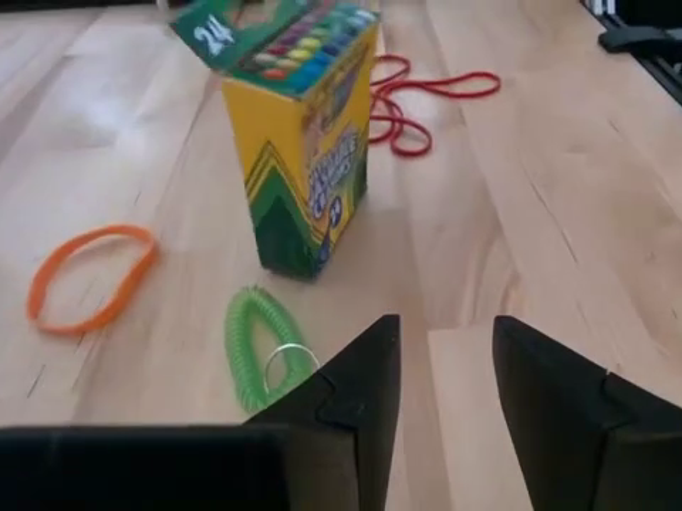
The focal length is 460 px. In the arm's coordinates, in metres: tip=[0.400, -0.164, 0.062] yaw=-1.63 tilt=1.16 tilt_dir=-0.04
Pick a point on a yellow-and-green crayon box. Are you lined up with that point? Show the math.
Yellow-and-green crayon box: pixel (291, 61)
Going straight down, the gripper lands at: (447, 462)
Gap right in the image ≈ -0.048 m
Gap up in the image ≈ 0.094 m
Image right, in the arm's axes = (cos(yaw), sin(yaw)) = (cos(-1.63), sin(-1.63)) = (-0.059, -0.998)
Image up, in the arm's axes = (-sin(yaw), cos(yaw)) = (0.998, -0.059)
Move = gap right × image right + gap up × image up = -0.048 × (-0.059, -0.998) + 0.094 × (0.998, -0.059) = (0.097, 0.042) m
Target = tip + move = (0.400, -0.164) + (0.097, 0.042) = (0.497, -0.122) m
Length of the move = √(0.097² + 0.042²) = 0.106 m
Lined up (within 0.02 m)? 0.106 ≥ 0.02, so no
